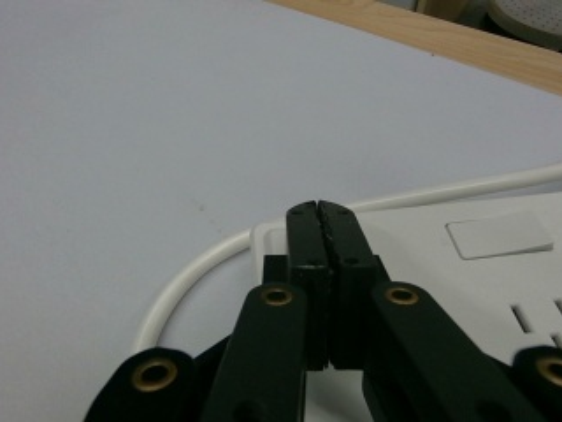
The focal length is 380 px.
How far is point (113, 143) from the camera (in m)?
0.19
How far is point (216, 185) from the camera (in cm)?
16.7
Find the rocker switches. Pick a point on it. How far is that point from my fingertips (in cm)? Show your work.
Where the fingertips would meet: at (313, 240), depth ~ 11.2 cm
Rocker switches: at (497, 238), depth ~ 11.6 cm
Forward = object depth - fingertip depth = 11.6 - 11.2 = 0.4 cm
Right of the fingertips ~ 5.7 cm
Down from the fingertips ~ 0.0 cm
Straight-line distance = sqrt(forward**2 + right**2 + down**2) = sqrt(0.4**2 + 5.7**2 + 0.0**2) = 5.7 cm
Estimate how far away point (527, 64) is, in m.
0.26
